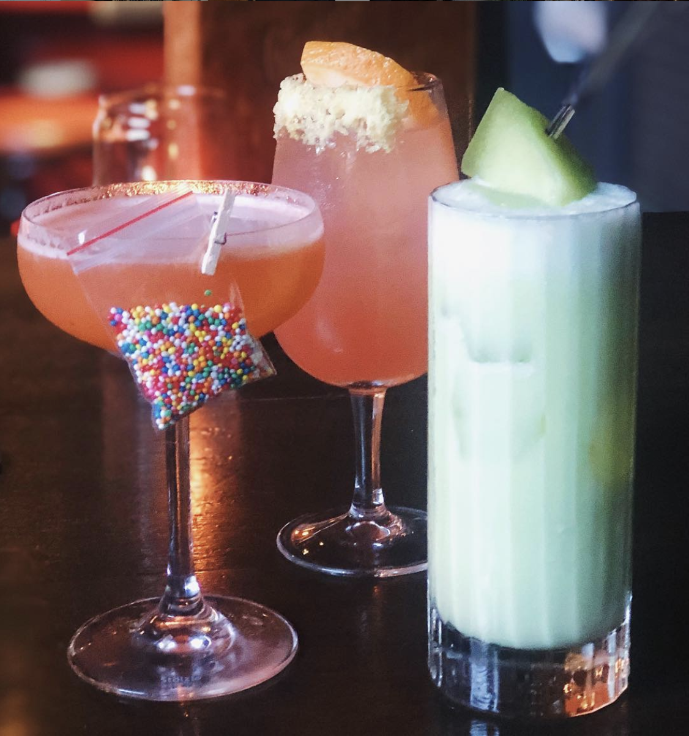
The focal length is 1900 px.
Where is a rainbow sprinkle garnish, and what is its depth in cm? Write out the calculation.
Location: (186, 353)
Edge pixels: (119, 346), (268, 362)
Apparent span = √((268 - 119)² + (362 - 346)²) = 150 px
Real span ≈ 4.6 cm
Depth = focal length × real span / apparent span = 1900 × 4.6 / 150 = 58.3 cm
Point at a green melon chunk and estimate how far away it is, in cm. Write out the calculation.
Location: (525, 155)
Edge pixels: (480, 124), (587, 193)
Apparent span = √((587 - 480)² + (193 - 124)²) = 127 px
Real span ≈ 3.7 cm
Depth = focal length × real span / apparent span = 1900 × 3.7 / 127 = 55.4 cm
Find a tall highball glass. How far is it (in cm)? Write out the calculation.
Location: (532, 450)
Edge pixels: (528, 715), (535, 211)
Apparent span = √((535 - 528)² + (715 - 211)²) = 504 px
Real span ≈ 14.8 cm
Depth = focal length × real span / apparent span = 1900 × 14.8 / 504 = 55.8 cm
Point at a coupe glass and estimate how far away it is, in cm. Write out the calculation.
Location: (183, 615)
Edge pixels: (175, 185), (179, 700)
Apparent span = √((179 - 175)² + (700 - 185)²) = 515 px
Real span ≈ 16.8 cm
Depth = focal length × real span / apparent span = 1900 × 16.8 / 515 = 62.0 cm
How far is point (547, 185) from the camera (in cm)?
54.9
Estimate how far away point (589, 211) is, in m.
0.537
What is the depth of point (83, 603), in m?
0.647
